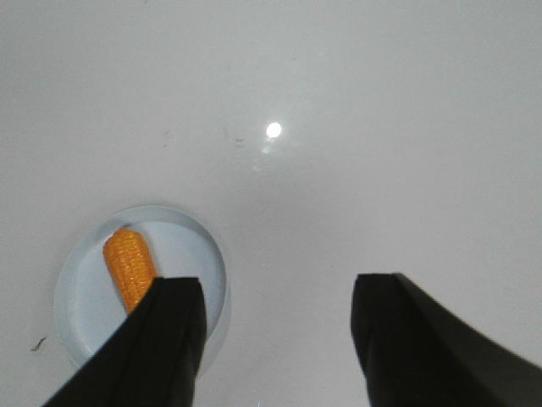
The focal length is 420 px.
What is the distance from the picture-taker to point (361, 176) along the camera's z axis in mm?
499

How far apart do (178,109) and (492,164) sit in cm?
39.1

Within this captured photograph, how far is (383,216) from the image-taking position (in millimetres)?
481

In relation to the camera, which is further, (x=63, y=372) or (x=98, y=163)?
(x=98, y=163)

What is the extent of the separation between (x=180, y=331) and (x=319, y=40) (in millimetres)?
540

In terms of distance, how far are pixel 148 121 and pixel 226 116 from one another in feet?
0.327

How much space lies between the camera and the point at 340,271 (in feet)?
1.513

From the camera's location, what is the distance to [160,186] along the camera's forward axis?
503mm

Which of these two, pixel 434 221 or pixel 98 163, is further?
pixel 98 163

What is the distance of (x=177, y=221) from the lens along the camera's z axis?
1.591 feet

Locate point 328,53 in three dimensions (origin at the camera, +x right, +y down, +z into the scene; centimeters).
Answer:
(8.0, -18.6, 55.9)

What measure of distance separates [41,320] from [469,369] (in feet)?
1.598

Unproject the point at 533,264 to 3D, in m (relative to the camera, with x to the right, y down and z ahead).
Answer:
(0.289, 0.077, 0.457)

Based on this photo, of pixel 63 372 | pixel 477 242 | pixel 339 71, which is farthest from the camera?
pixel 339 71

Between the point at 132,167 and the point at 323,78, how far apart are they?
0.269 meters

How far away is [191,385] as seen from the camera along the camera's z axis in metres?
0.092

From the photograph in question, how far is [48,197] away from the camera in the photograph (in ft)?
1.650

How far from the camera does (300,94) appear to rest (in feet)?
1.773

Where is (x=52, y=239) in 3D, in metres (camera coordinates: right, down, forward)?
(-0.249, 0.053, 0.485)

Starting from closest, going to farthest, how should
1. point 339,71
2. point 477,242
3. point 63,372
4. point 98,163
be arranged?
point 63,372, point 477,242, point 98,163, point 339,71

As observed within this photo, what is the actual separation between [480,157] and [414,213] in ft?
0.361

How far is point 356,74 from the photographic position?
547 millimetres
